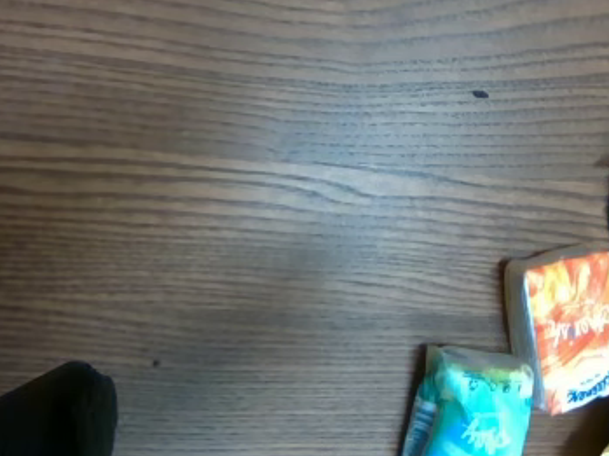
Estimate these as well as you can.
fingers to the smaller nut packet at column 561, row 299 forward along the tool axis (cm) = 15.7
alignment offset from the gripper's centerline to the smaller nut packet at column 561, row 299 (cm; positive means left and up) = (-8.9, -9.5)
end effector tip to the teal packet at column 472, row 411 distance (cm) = 18.0
